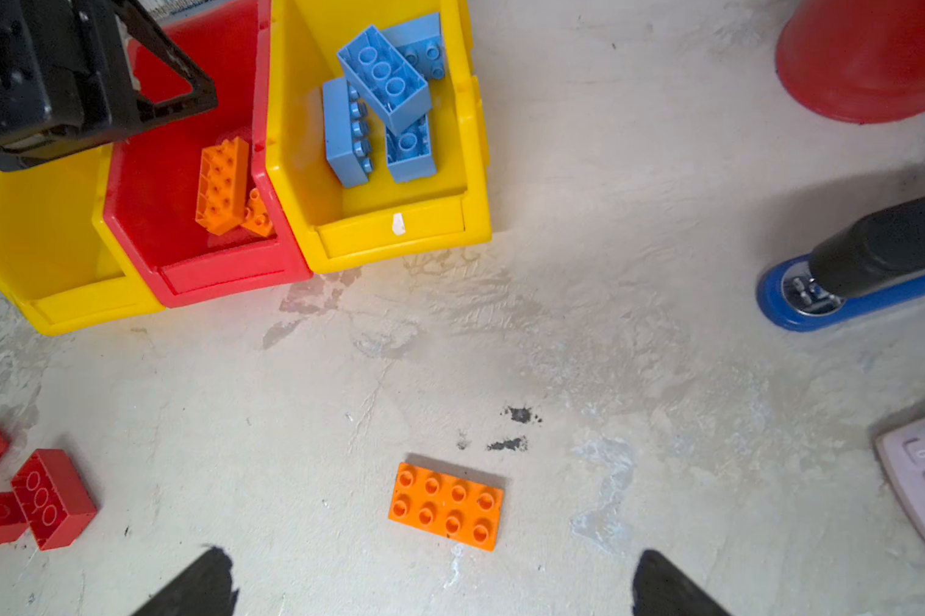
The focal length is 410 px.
If the gripper moved right, as seen from its wrist camera, would that carry it toward the orange brick @ (x=221, y=206)?
Answer: no
Starting a slow upward pan at the bottom of the picture, which would a viewer see before the other: the orange brick @ (x=221, y=206) or the orange lego @ (x=445, y=505)?
Answer: the orange lego
Would pushing the orange brick @ (x=221, y=206) toward the gripper mean moving it rightward in the camera's view?
Answer: yes
